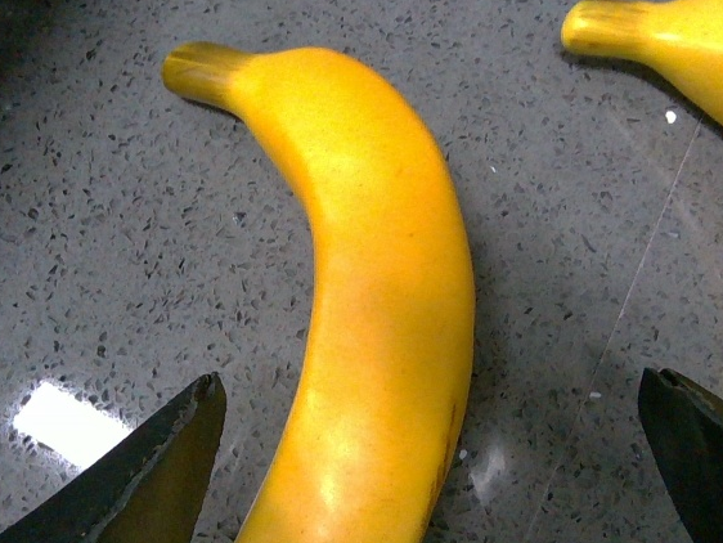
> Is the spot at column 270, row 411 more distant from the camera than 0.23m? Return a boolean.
False
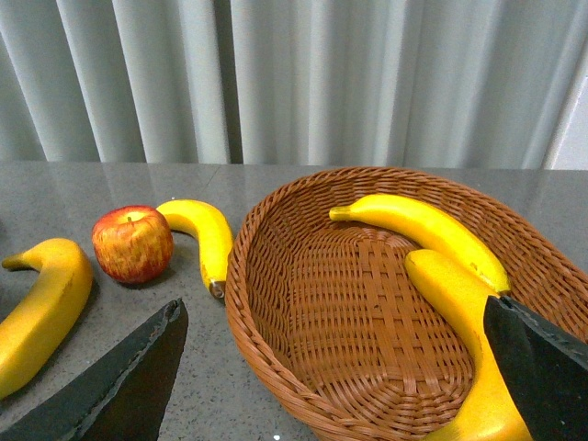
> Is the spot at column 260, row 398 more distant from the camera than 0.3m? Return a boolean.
False
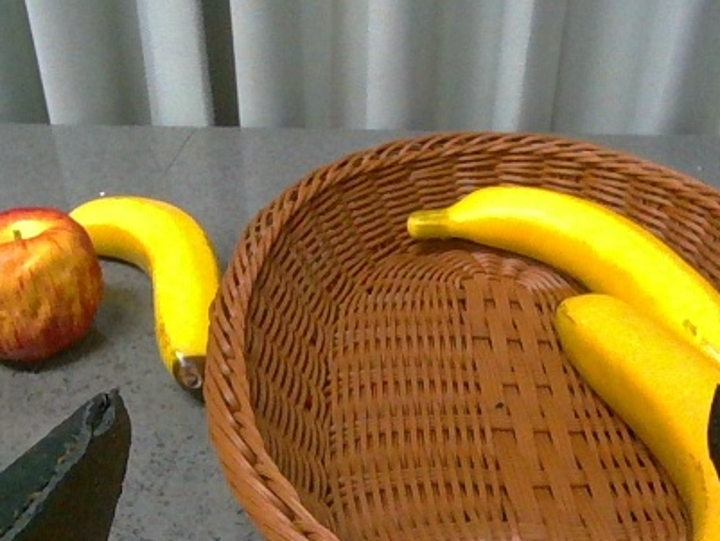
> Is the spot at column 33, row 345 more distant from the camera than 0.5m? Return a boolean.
False
